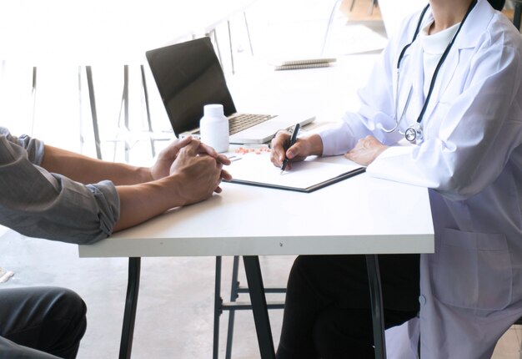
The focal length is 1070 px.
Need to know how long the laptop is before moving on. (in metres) I'd say 0.38 metres.
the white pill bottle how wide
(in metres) Close to 0.06 metres.
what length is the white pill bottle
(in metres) That's around 0.11 metres.
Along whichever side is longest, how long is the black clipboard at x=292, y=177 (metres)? around 0.27 metres
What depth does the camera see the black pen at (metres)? 2.24 metres, roughly.
